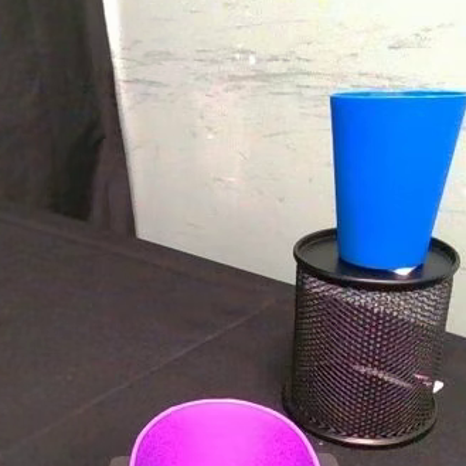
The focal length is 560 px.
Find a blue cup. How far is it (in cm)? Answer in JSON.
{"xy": [395, 138], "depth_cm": 24.7}
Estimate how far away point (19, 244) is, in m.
0.652
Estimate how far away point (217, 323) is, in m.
0.445
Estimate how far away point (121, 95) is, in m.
1.031
